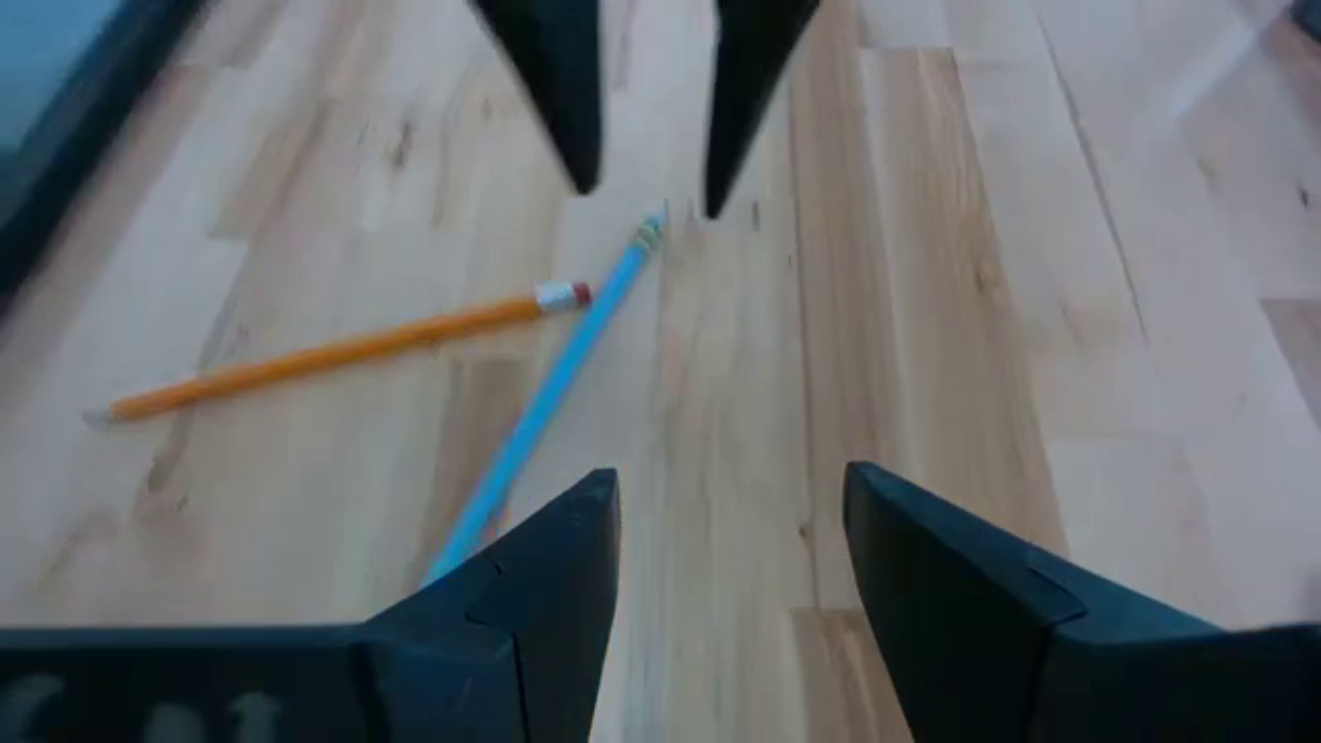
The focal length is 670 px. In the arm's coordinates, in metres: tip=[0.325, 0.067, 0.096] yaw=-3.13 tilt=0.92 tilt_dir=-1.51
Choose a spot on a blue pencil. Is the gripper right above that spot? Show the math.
Blue pencil: pixel (541, 403)
Where the gripper would land: (728, 632)
Offset right in the picture ~ -0.061 m
Offset up in the picture ~ 0.077 m
Picture right, in the arm's axes = (cos(yaw), sin(yaw)) = (cos(-3.13), sin(-3.13)) = (-1.000, -0.012)
Picture up, in the arm's axes = (-sin(yaw), cos(yaw)) = (0.012, -1.000)
Move = offset right * picture right + offset up * picture up = -0.061 * (-1.000, -0.012) + 0.077 * (0.012, -1.000) = (0.062, -0.076) m
Target = tip + move = (0.325, 0.067) + (0.062, -0.076) = (0.387, -0.009) m
Distance to move = sqrt(0.062**2 + (-0.076)**2) = 0.098 m
Lined up (within 0.02 m)? 0.098 >= 0.02, so no
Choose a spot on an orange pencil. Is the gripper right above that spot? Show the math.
Orange pencil: pixel (333, 358)
Where the gripper would land: (728, 632)
Offset right in the picture ~ -0.141 m
Offset up in the picture ~ 0.098 m
Picture right, in the arm's axes = (cos(yaw), sin(yaw)) = (cos(-3.13), sin(-3.13)) = (-1.000, -0.012)
Picture up, in the arm's axes = (-sin(yaw), cos(yaw)) = (0.012, -1.000)
Move = offset right * picture right + offset up * picture up = -0.141 * (-1.000, -0.012) + 0.098 * (0.012, -1.000) = (0.142, -0.096) m
Target = tip + move = (0.325, 0.067) + (0.142, -0.096) = (0.467, -0.029) m
Distance to move = sqrt(0.142**2 + (-0.096)**2) = 0.171 m
Lined up (within 0.02 m)? 0.171 >= 0.02, so no
